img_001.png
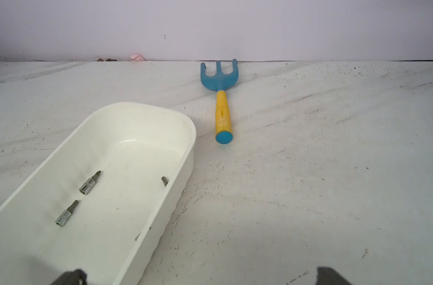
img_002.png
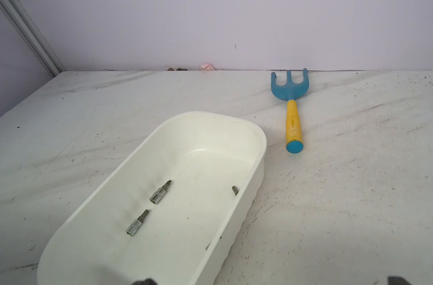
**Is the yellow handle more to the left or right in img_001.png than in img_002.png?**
left

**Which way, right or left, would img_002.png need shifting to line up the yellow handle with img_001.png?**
left

